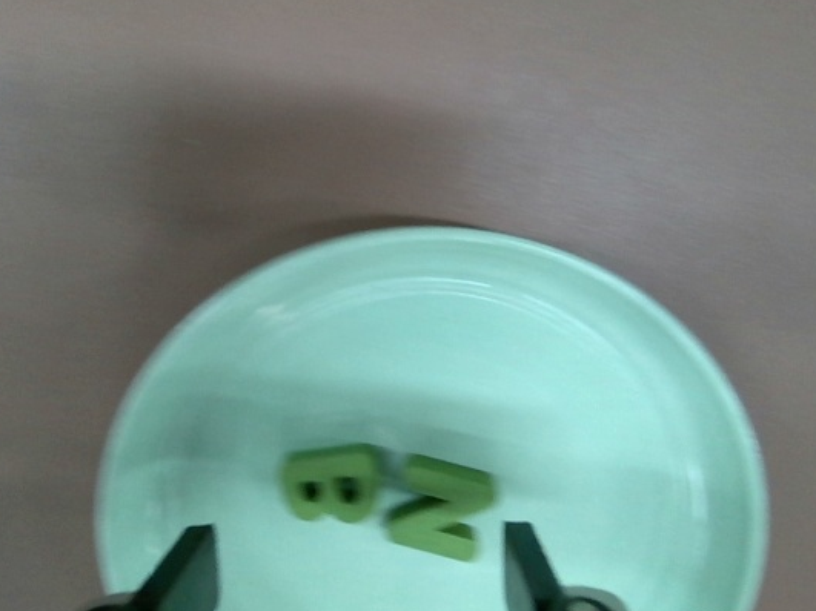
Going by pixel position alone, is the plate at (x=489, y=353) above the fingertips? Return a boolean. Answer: True.
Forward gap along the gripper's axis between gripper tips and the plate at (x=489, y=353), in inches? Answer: Looks like 1.0in.
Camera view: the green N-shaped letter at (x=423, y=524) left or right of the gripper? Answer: I'm going with right.
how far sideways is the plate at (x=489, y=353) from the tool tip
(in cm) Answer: My estimate is 3.9cm to the right.
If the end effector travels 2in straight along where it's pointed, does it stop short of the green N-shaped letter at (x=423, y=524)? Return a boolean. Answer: false
